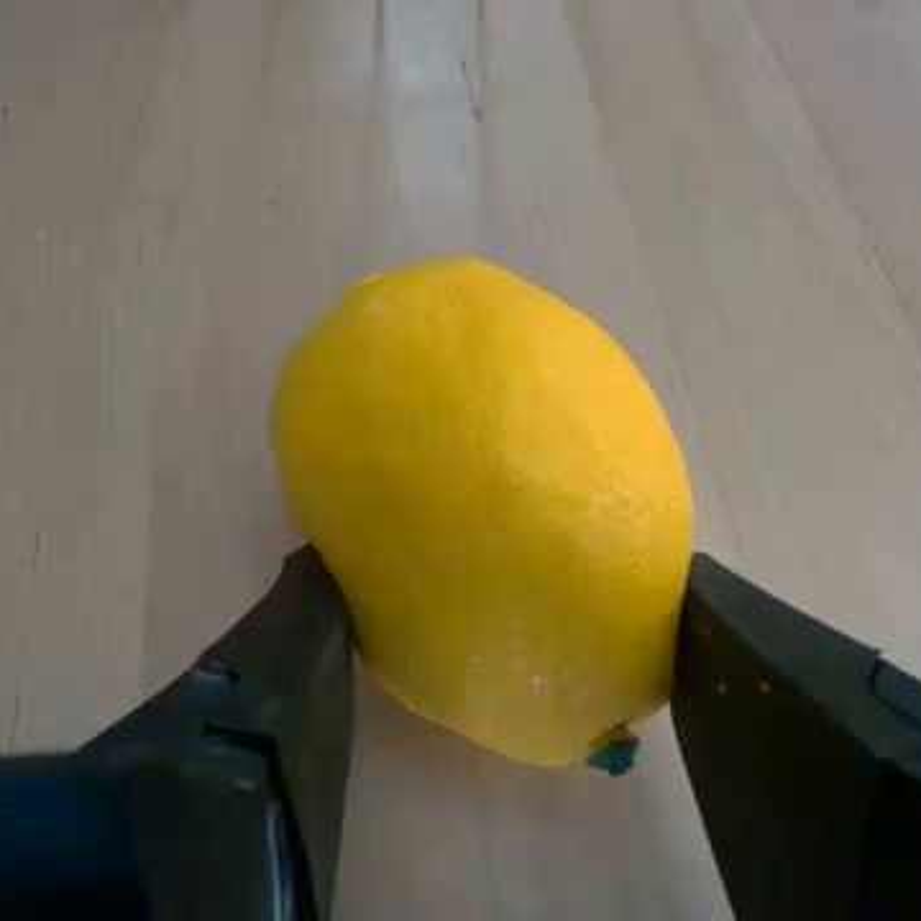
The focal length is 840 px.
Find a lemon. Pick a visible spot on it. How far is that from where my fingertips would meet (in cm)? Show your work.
Where the fingertips would meet: at (507, 602), depth ~ 10.9 cm
Lemon: at (479, 451), depth ~ 8.7 cm
Ahead = object depth - fingertip depth = 8.7 - 10.9 = -2.2 cm
Right of the fingertips ~ -0.5 cm
Down from the fingertips ~ -1.9 cm
Total distance = sqrt(ahead**2 + right**2 + down**2) = sqrt((-2.2)**2 + (-0.5)**2 + (-1.9)**2) = 2.9 cm
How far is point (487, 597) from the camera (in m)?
0.09
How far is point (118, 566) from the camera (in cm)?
12.9
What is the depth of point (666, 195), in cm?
17.3
